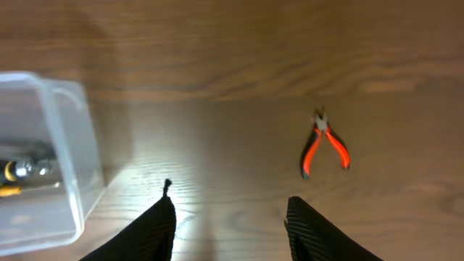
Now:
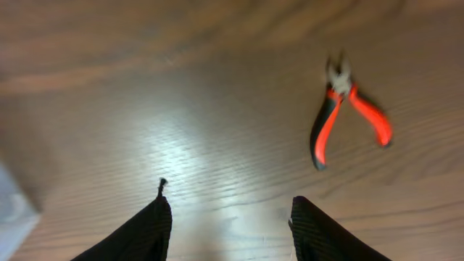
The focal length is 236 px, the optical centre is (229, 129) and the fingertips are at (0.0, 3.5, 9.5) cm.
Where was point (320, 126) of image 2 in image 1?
[308, 149]
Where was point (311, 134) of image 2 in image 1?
[301, 154]
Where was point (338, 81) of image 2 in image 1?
[320, 123]
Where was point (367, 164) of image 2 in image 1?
[334, 181]
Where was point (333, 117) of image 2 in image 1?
[317, 144]
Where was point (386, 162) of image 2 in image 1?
[347, 181]
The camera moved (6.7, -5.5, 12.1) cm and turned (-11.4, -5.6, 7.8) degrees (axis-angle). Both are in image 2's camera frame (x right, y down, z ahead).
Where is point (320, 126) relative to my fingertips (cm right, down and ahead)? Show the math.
In image 1: (308, 149)
Lens distortion: small
With the camera's turn undone = (308, 149) rotated by (11.4, 5.6, -7.8) degrees = (334, 89)
Shift in y = 89 − 126 = -37 px
Pixels from centre = 89 − 129 = -40 px
Depth = (focal length × move down − pixels from centre × move ahead) ÷ shift = (236 × (-5.5) − (-40) × 12.1) ÷ (-37) = (-1298 − (-484)) ÷ (-37) = -814 ÷ (-37) = 22.0 cm
Right of the camera = (x − centre x) × depth ÷ focal length = (320 − 229) × 22.0 ÷ 236 = 8.5 cm
Down from the camera = (y − centre y) × depth ÷ focal length = (126 − 129) × 22.0 ÷ 236 = -0.3 cm
Offset = (right, down, depth) − fingertips = (8.5, -0.3, 22.0) − (0.0, 3.5, 9.5) = (8.5, -3.8, 12.5) cm
Would closing now pinch that exact spot? no
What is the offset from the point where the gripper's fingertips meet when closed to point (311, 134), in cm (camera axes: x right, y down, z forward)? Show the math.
In image 1: (301, 154)
Lens distortion: small
With the camera's turn undone = (301, 154) rotated by (11.4, 5.6, -7.8) degrees = (327, 95)
Shift in y = 95 − 134 = -39 px
Pixels from centre = 95 − 129 = -34 px
Depth = (focal length × move down − pixels from centre × move ahead) ÷ shift = (236 × (-5.5) − (-34) × 12.1) ÷ (-39) = (-1298 − (-411.4)) ÷ (-39) = -886.6 ÷ (-39) = 22.7 cm
Right of the camera = (x − centre x) × depth ÷ focal length = (311 − 229) × 22.7 ÷ 236 = 7.9 cm
Down from the camera = (y − centre y) × depth ÷ focal length = (134 − 129) × 22.7 ÷ 236 = 0.5 cm
Offset = (right, down, depth) − fingertips = (7.9, 0.5, 22.7) − (0.0, 3.5, 9.5) = (7.9, -3.0, 13.2) cm
Would closing now pinch that exact spot? no
